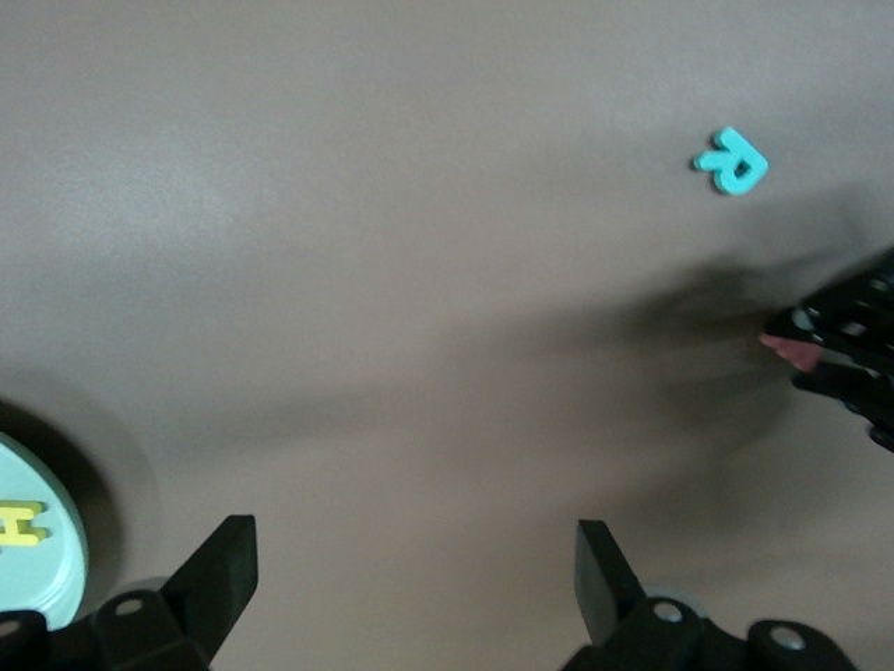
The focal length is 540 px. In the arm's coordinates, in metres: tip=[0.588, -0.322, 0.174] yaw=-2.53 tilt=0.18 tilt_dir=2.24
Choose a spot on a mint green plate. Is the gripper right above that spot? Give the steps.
Mint green plate: pixel (42, 530)
Where the gripper would land: (431, 365)
Error right in the image: about -0.265 m
Error up in the image: about -0.110 m
Image right, in the arm's axes = (cos(yaw), sin(yaw)) = (cos(-2.53), sin(-2.53)) = (-0.819, -0.574)
Image up, in the arm's axes = (-sin(yaw), cos(yaw)) = (0.574, -0.819)
Move = error right * image right + error up * image up = -0.265 * (-0.819, -0.574) + (-0.110) * (0.574, -0.819) = (0.154, 0.242) m
Target = tip + move = (0.588, -0.322) + (0.154, 0.242) = (0.742, -0.080) m
Distance to move = sqrt(0.154^2 + 0.242^2) = 0.287 m
Lined up (within 0.02 m)? 0.287 >= 0.02, so no
